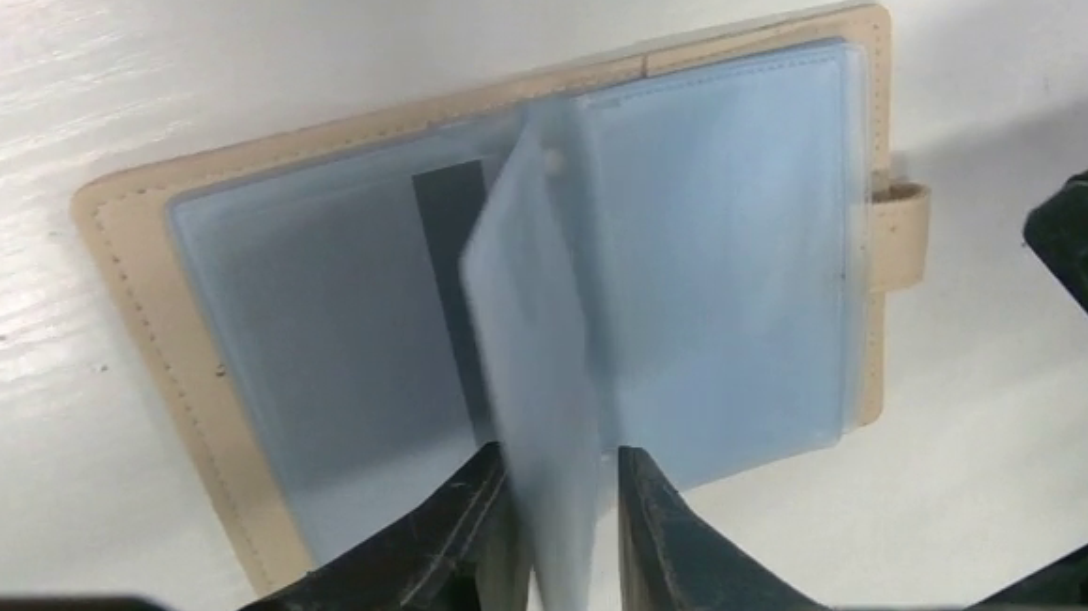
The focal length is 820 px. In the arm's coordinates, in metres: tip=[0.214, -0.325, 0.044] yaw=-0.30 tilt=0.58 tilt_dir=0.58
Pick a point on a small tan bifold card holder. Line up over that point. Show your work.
Small tan bifold card holder: at (290, 267)
Going straight down, the gripper lands at: (570, 459)
Gap right in the picture ≈ -0.042 m
Gap up in the picture ≈ 0.032 m
Picture right, in the arm's axes = (cos(yaw), sin(yaw)) = (cos(-0.30), sin(-0.30)) = (0.955, -0.296)
Picture up, in the arm's axes = (-sin(yaw), cos(yaw)) = (0.296, 0.955)
Move = gap right · picture right + gap up · picture up = -0.042 · (0.955, -0.296) + 0.032 · (0.296, 0.955) = (-0.031, 0.043) m
Target = tip + move = (0.214, -0.325) + (-0.031, 0.043) = (0.183, -0.282) m
Length of the move = √((-0.031)² + 0.043²) = 0.053 m
Lined up to begin with (within 0.02 m)? 0.053 ≥ 0.02, so no
